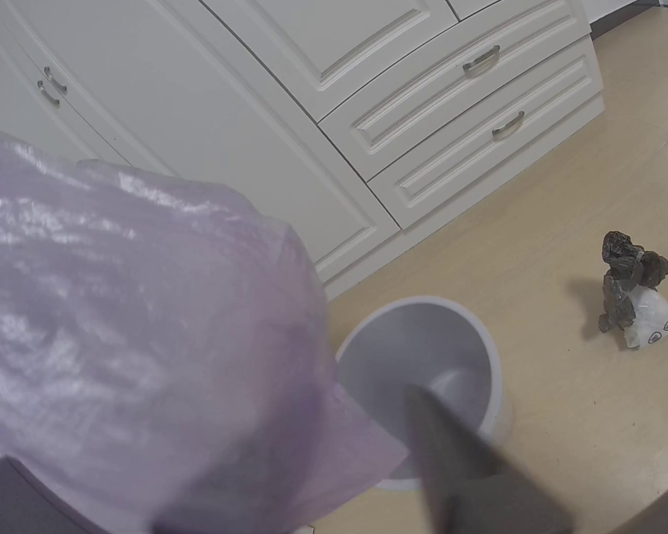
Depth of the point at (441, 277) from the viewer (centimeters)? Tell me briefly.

Looking through the camera, the point at (441, 277) is about 61.4 cm away.

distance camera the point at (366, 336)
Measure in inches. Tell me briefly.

Looking through the camera, the point at (366, 336) is about 14.6 in away.

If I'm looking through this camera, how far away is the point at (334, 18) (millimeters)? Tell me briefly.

The estimated depth of the point at (334, 18) from the camera is 382 mm.

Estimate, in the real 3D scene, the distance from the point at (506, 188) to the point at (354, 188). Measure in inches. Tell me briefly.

Going straight from the point at (506, 188) to the point at (354, 188) covers 17.3 in.

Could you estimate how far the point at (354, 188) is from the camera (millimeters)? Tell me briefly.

Seen from the camera, the point at (354, 188) lies at a depth of 618 mm.

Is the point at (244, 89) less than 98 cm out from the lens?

yes

